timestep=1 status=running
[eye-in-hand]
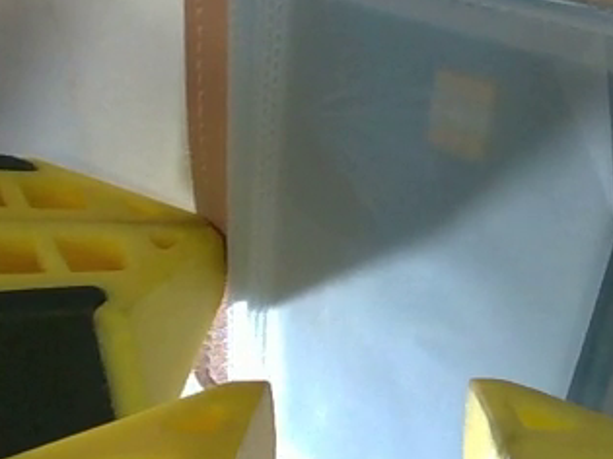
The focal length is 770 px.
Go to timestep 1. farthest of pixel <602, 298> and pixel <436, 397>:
pixel <436, 397>
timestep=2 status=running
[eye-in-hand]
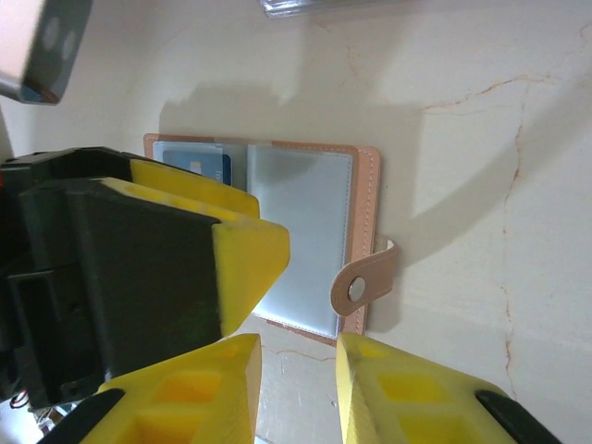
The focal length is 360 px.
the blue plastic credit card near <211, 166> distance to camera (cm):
20
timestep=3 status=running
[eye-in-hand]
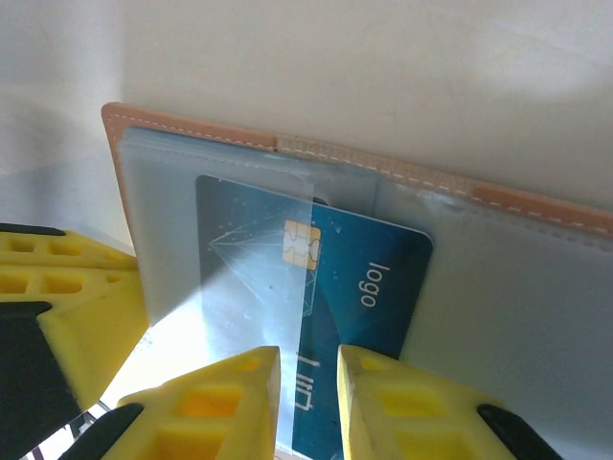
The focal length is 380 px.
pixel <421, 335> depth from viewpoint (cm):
8
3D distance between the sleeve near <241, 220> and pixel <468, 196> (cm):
5
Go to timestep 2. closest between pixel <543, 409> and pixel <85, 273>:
pixel <85, 273>
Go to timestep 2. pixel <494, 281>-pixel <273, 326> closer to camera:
pixel <494, 281>
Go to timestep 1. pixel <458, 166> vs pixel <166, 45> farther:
pixel <166, 45>
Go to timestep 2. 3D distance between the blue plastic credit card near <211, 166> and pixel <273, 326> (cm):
10
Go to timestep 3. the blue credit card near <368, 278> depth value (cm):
8
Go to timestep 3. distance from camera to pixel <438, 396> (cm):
7
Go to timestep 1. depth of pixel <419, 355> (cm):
12
